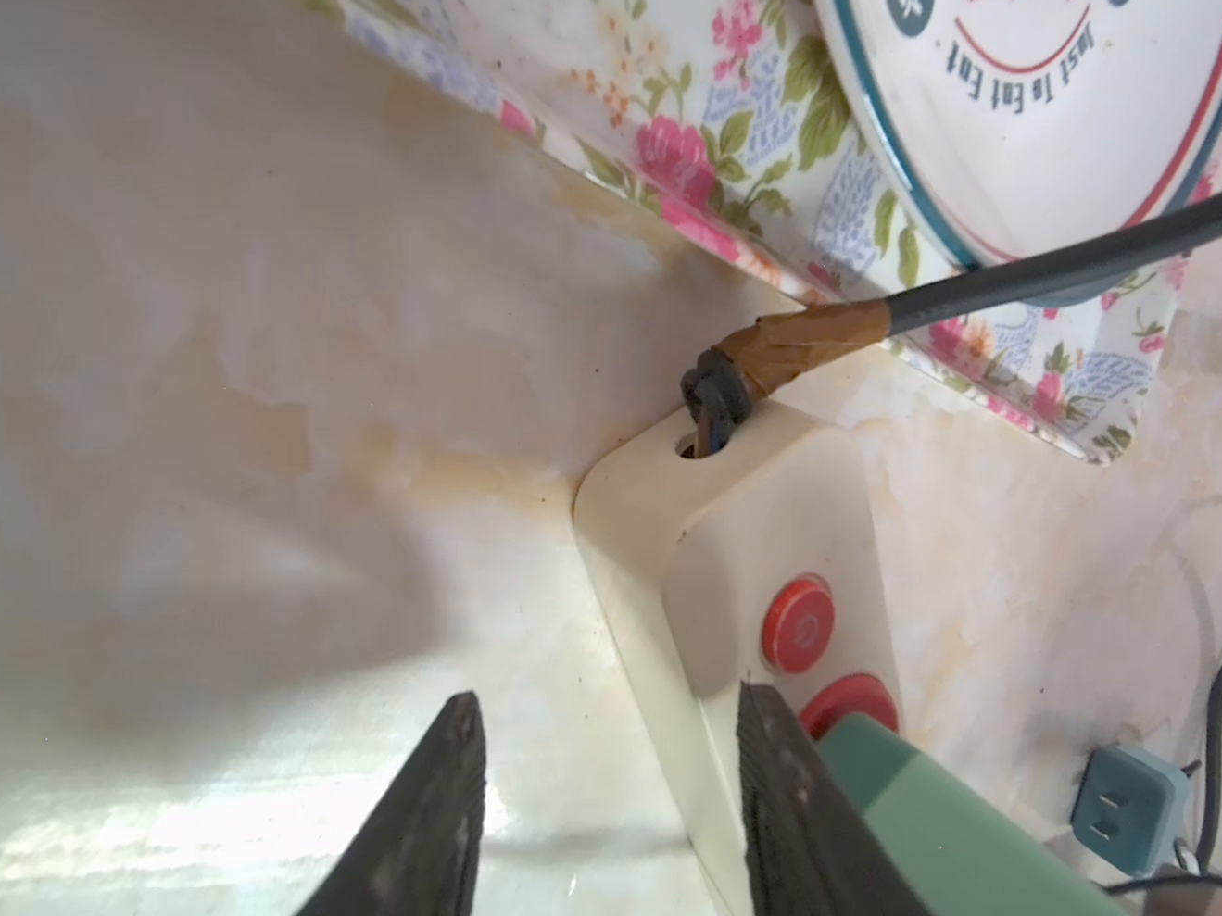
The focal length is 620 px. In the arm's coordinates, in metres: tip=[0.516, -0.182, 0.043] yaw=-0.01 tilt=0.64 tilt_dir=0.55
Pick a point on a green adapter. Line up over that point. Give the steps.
Green adapter: at (957, 841)
Where the gripper would land: (533, 658)
Offset right in the picture ≈ 0.042 m
Offset up in the picture ≈ -0.013 m
Picture right, in the arm's axes = (cos(yaw), sin(yaw)) = (cos(-0.01), sin(-0.01)) = (1.000, -0.010)
Picture up, in the arm's axes = (-sin(yaw), cos(yaw)) = (0.010, 1.000)
Move = offset right · picture right + offset up · picture up = 0.042 · (1.000, -0.010) + (-0.013) · (0.010, 1.000) = (0.042, -0.013) m
Goal = tip + move = (0.516, -0.182) + (0.042, -0.013) = (0.558, -0.195) m
Distance to move = √(0.042² + (-0.013)²) = 0.044 m
Lined up before moving (within 0.02 m)? 0.044 ≥ 0.02, so no
